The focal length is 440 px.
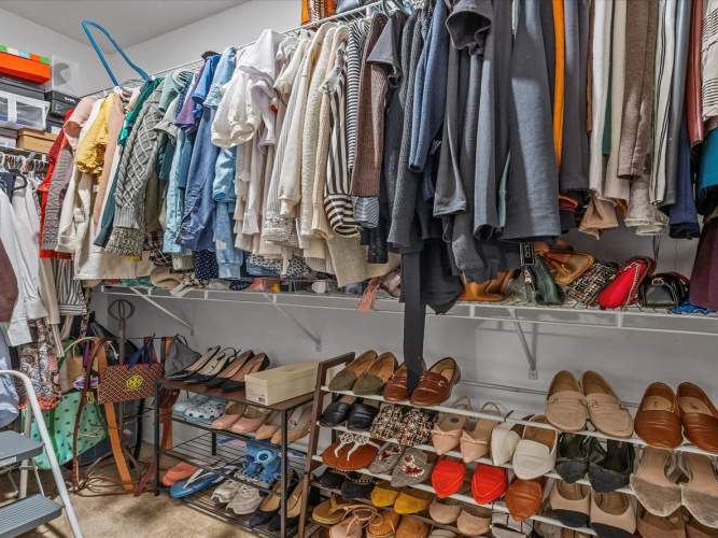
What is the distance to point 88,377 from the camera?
2.29 metres

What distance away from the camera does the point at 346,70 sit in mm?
1254

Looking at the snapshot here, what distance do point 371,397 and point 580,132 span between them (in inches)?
42.2

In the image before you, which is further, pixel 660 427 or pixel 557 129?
pixel 660 427

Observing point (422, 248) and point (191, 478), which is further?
point (191, 478)

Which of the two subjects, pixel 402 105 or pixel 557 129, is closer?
pixel 557 129

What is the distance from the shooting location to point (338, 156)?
1.21m

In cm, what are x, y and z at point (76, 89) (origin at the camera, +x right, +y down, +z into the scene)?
(-164, -105, 260)

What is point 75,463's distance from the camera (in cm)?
226

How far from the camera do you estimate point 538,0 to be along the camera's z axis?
0.95 metres

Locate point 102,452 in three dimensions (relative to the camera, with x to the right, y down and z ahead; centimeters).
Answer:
(-149, 107, 258)

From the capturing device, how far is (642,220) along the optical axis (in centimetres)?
92

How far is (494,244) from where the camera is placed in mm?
1039

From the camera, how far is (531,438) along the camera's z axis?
148 cm

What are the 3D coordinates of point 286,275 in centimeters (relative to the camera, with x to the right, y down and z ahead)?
(-25, 2, 157)

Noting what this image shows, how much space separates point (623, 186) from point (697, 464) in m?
0.86

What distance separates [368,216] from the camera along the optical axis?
3.68 ft

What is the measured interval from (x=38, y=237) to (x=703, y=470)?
2.78 m

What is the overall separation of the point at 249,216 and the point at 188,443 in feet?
5.97

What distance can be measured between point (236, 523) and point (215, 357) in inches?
31.0

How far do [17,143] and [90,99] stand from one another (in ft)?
2.34

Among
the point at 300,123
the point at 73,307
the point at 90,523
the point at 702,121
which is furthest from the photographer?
the point at 73,307

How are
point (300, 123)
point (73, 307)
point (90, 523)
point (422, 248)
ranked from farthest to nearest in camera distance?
point (73, 307), point (90, 523), point (300, 123), point (422, 248)
